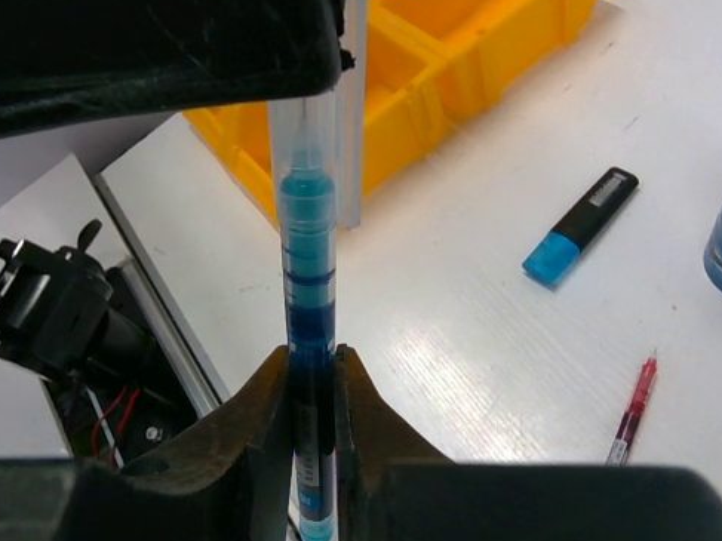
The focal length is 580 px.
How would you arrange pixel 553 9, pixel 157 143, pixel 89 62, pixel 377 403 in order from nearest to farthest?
pixel 89 62 < pixel 377 403 < pixel 553 9 < pixel 157 143

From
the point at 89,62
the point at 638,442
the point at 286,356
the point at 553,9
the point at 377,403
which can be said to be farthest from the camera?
the point at 553,9

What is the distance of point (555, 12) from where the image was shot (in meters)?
0.49

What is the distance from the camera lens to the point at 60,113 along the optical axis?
0.212 feet

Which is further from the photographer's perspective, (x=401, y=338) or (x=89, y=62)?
(x=401, y=338)

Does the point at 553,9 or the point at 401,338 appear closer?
the point at 401,338

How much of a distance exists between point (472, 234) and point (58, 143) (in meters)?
0.48

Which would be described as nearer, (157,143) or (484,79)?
(484,79)

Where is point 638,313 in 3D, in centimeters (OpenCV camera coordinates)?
(18.4, 2.9, 39.1)

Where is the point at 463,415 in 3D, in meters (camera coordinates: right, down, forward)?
(0.068, 0.098, 0.391)

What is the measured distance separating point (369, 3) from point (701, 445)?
41.7cm

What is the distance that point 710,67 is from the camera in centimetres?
46.9

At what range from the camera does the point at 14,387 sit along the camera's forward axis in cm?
51.5

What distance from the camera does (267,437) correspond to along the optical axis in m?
0.09

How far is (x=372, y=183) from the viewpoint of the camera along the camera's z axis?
1.630 ft

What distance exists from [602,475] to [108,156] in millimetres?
729

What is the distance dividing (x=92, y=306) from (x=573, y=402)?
329mm

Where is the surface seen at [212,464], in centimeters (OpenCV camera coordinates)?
(-1.9, 2.5, 7.4)

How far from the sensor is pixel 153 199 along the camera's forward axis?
588mm

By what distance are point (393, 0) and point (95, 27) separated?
50.0 centimetres

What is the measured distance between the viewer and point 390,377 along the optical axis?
41.9 cm

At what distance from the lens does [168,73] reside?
2.46 inches

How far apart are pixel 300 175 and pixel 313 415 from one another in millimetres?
58
